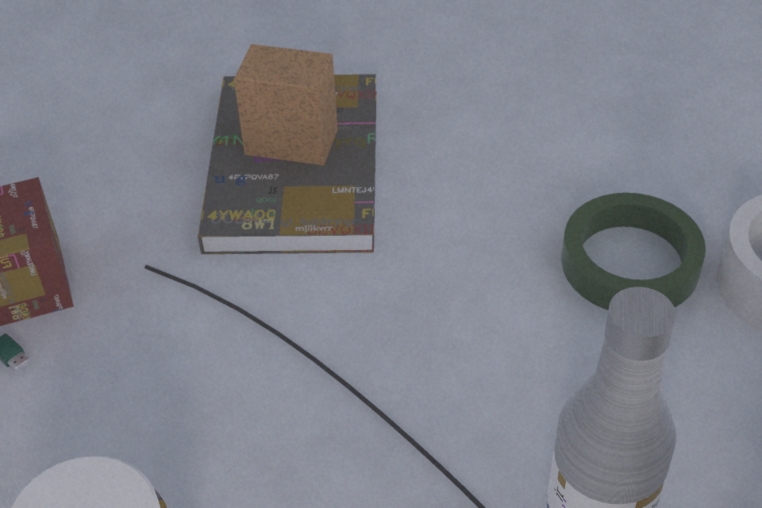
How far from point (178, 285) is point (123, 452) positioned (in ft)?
0.482

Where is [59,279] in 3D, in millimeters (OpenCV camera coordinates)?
(-227, 18, 822)

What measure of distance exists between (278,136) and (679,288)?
12.71 inches

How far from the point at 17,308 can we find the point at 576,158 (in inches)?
17.62

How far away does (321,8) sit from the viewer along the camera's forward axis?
1.094 metres

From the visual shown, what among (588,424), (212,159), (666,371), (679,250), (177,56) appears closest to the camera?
(588,424)

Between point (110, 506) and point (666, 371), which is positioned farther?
point (666, 371)

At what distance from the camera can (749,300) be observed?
80.5cm

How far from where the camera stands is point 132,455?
2.484 ft

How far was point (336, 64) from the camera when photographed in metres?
1.035

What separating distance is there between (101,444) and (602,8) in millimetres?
616

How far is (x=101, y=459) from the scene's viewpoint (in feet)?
1.998

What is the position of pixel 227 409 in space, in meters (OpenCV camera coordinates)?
(-0.103, 0.104, 0.780)

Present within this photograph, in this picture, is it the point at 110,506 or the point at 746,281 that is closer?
the point at 110,506

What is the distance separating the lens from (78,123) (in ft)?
3.240

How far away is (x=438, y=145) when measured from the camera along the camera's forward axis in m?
0.957

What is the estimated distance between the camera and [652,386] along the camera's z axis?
1.803 ft
